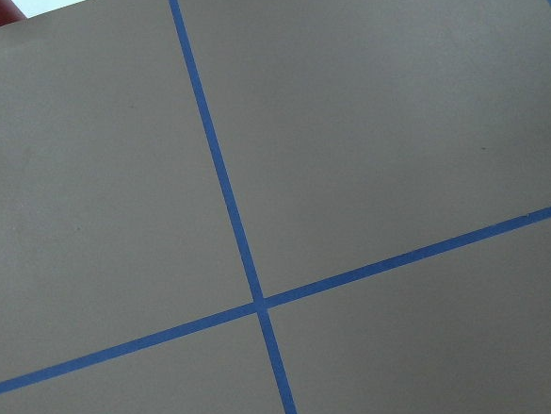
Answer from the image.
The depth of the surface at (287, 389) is 39.1 centimetres.
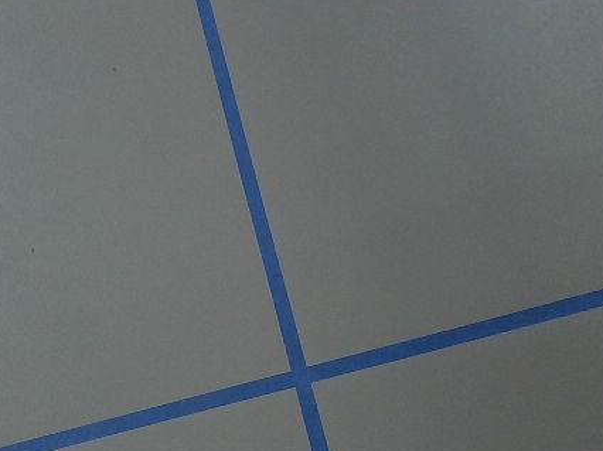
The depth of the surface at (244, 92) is 45.9 centimetres.
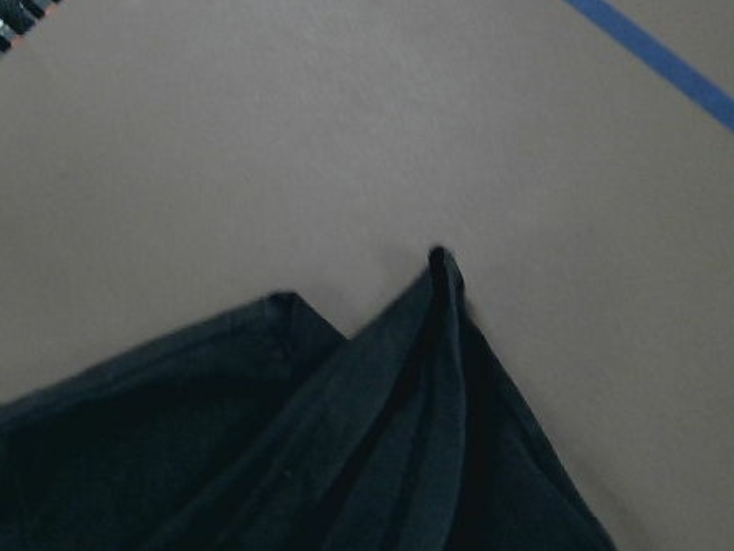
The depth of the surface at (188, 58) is 34.8 centimetres.
